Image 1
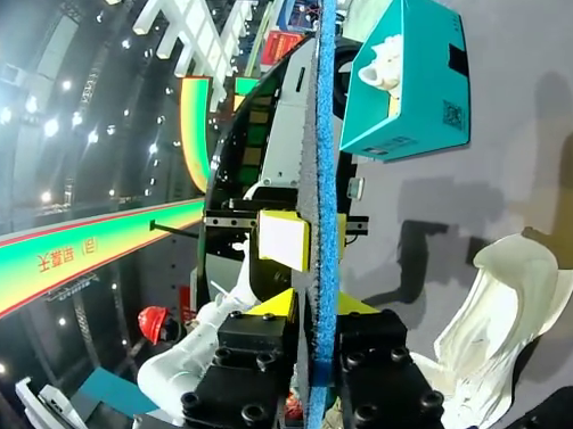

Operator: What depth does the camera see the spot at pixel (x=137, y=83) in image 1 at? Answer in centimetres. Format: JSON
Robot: {"value_cm": 450.7}
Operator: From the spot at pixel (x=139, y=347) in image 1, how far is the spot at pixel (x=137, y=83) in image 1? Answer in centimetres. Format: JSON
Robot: {"value_cm": 732.5}
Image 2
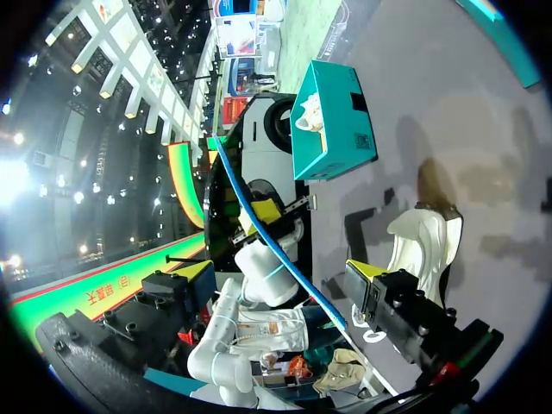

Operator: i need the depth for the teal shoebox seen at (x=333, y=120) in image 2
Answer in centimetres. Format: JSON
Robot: {"value_cm": 39.1}
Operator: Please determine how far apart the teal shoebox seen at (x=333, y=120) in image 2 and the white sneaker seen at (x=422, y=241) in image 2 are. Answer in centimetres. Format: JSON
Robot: {"value_cm": 32.6}
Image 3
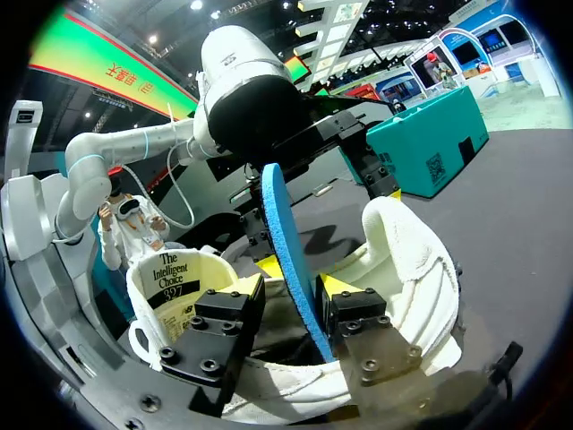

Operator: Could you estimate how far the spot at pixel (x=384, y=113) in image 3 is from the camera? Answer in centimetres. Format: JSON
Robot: {"value_cm": 244.8}
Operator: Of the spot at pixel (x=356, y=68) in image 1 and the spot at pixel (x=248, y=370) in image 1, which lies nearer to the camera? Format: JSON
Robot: {"value": "spot at pixel (x=248, y=370) in image 1"}
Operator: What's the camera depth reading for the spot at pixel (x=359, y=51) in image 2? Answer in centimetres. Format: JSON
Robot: {"value_cm": 36.7}
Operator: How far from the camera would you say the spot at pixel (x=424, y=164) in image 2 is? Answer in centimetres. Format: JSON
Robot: {"value_cm": 25.2}
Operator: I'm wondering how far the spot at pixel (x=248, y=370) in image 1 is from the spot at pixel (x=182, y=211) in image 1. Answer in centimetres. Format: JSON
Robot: {"value_cm": 715.3}
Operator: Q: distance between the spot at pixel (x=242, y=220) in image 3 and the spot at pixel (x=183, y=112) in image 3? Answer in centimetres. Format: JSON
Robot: {"value_cm": 676.8}
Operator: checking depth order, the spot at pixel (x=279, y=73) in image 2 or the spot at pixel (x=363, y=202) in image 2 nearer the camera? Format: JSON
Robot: {"value": "spot at pixel (x=363, y=202) in image 2"}
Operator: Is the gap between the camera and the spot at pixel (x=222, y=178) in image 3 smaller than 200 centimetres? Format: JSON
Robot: {"value": false}
